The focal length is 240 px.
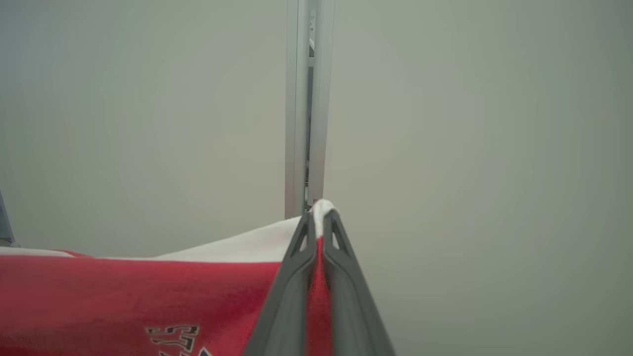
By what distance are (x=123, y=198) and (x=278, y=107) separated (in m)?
0.46

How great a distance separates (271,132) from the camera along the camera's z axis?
45.7 cm

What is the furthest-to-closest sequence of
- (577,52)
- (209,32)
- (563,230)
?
(209,32), (563,230), (577,52)

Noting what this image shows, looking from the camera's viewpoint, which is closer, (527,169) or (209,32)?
(527,169)

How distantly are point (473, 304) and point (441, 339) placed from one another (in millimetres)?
95

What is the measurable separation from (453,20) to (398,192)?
0.867 ft

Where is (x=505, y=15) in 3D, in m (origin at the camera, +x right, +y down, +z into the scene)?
(0.262, -0.254, 0.322)

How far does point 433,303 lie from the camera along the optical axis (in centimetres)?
44.8

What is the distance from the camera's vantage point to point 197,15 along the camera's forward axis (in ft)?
1.45

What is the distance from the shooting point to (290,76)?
426mm

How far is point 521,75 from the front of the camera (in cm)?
33.3

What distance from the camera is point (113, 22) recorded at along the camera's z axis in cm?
49.0

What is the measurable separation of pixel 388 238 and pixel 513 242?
0.20 m

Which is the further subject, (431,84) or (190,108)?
(190,108)

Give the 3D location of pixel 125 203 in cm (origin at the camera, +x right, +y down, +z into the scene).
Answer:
(-47.3, 1.2, 59.7)

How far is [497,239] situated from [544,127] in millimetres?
181

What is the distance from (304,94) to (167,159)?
33.8 centimetres

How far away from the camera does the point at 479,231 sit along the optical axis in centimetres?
39.7

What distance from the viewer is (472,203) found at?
1.283ft

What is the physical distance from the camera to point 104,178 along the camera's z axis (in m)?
0.60

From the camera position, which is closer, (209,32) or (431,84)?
(431,84)

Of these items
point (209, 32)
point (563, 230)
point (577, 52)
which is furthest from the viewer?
point (209, 32)

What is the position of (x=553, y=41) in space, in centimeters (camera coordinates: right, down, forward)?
(32.2, -21.4, 31.2)
